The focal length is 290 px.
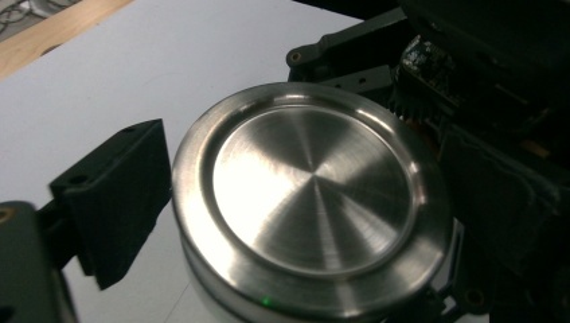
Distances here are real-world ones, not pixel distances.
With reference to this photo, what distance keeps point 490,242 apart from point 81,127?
33.3 cm

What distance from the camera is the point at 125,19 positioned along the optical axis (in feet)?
1.326

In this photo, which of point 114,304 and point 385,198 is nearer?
point 385,198

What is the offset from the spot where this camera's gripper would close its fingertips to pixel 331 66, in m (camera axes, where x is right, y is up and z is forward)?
(0.016, 0.038, 0.024)

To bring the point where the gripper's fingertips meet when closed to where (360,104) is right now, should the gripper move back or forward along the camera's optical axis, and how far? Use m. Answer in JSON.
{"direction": "back", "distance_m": 0.021}

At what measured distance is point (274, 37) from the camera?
0.398 meters

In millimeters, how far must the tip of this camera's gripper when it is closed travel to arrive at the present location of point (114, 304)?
179

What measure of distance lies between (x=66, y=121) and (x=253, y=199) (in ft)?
0.998

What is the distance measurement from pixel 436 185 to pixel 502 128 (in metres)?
0.029

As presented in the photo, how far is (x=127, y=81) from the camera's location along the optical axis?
32.8 cm

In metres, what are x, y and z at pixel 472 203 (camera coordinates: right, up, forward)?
(0.048, -0.011, 0.074)

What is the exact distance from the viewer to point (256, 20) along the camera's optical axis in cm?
42.1

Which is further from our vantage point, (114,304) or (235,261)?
(114,304)

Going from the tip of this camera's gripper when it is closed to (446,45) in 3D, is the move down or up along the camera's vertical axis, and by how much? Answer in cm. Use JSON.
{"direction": "up", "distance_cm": 3.0}

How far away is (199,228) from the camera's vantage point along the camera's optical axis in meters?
0.066

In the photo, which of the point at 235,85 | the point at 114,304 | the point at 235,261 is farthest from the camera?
the point at 235,85

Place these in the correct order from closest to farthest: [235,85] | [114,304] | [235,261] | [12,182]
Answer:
[235,261] → [114,304] → [12,182] → [235,85]

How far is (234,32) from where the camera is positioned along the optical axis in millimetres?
399

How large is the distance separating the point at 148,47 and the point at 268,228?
38.0cm

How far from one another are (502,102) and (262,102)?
7.5 cm

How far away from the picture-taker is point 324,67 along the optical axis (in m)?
0.133

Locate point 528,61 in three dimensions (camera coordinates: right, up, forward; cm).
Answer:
(5.3, 2.2, 6.3)

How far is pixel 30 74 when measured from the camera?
1.062 feet

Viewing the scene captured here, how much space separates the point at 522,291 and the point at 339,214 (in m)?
0.044

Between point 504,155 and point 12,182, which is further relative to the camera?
point 12,182

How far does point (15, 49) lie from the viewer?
372 mm

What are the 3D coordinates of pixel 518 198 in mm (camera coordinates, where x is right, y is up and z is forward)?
(51, -8, 63)
